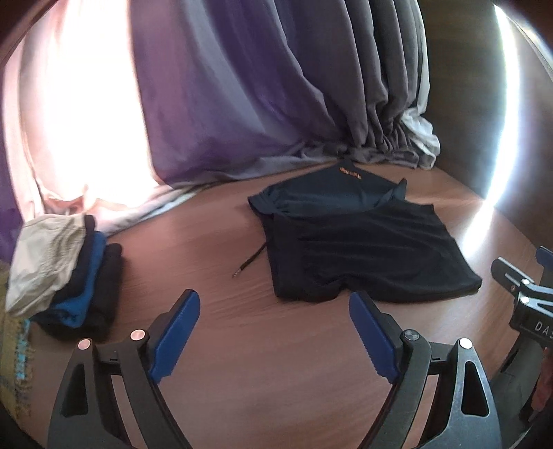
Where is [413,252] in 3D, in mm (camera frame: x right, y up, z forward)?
(210, -30, 272)

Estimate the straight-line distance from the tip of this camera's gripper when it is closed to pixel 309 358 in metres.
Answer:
0.121

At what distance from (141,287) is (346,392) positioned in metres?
0.321

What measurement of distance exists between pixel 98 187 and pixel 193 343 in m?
0.425

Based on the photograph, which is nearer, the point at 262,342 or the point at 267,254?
the point at 262,342

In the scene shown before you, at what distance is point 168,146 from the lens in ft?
1.337

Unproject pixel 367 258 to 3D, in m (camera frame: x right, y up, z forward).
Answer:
(0.128, -0.035, 0.273)

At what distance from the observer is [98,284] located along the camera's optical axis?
0.769 feet

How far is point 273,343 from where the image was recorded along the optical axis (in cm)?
21.1

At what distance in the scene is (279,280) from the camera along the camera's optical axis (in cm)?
26.2

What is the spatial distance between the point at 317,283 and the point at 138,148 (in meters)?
0.476

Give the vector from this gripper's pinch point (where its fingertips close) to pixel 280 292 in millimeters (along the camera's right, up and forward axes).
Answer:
(7, -37, 120)

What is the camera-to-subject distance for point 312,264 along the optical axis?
0.905 ft

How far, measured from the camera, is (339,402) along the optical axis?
5.91 inches

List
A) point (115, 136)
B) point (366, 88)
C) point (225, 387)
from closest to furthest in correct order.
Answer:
point (225, 387) < point (115, 136) < point (366, 88)

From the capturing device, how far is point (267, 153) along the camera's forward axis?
20.94 inches

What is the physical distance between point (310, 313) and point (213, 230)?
0.232m

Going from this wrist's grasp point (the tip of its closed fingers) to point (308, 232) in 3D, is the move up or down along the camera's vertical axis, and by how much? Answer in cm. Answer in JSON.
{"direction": "up", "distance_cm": 3.5}

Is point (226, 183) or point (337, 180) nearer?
point (337, 180)

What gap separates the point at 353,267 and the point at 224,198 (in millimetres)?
317

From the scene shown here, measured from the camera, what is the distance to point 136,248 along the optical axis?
1.184ft

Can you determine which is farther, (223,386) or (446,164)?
(446,164)

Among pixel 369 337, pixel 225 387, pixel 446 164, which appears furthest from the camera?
pixel 446 164

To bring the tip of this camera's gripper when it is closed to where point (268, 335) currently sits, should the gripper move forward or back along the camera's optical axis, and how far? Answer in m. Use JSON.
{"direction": "forward", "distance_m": 0.089}

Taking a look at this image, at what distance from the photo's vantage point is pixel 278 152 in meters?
0.544

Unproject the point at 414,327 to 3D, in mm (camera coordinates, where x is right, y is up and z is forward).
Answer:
(166, -112, 193)

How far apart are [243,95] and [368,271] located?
1.370 ft
